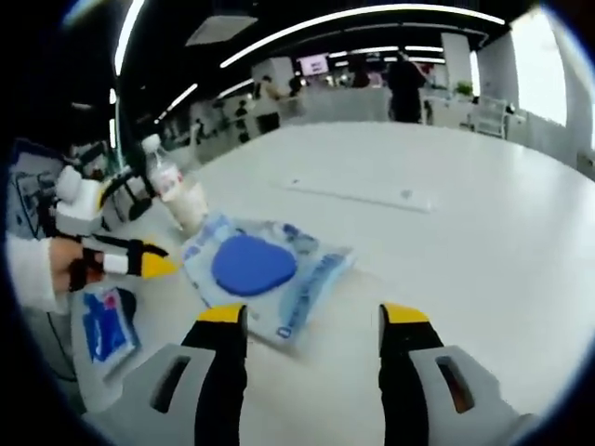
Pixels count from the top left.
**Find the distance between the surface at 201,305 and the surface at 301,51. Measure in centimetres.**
430.2 centimetres.

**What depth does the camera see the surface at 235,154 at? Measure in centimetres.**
66.8 centimetres.

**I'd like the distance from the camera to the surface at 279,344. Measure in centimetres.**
13.3 centimetres.

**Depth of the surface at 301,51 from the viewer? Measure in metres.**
2.862 metres.

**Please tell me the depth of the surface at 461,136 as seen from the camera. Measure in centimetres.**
46.6 centimetres.

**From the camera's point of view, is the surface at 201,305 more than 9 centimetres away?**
Yep.

